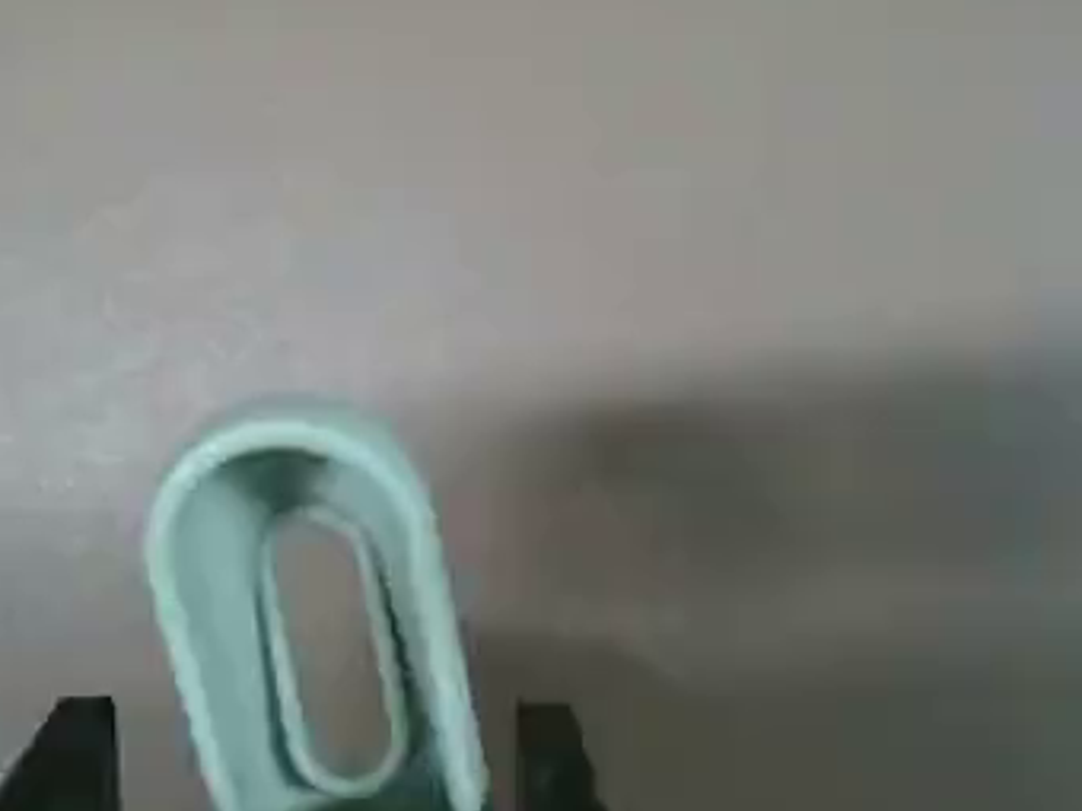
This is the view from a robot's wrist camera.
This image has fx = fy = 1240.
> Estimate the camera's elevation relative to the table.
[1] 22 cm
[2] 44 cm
1
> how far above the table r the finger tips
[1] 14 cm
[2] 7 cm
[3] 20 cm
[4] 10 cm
2
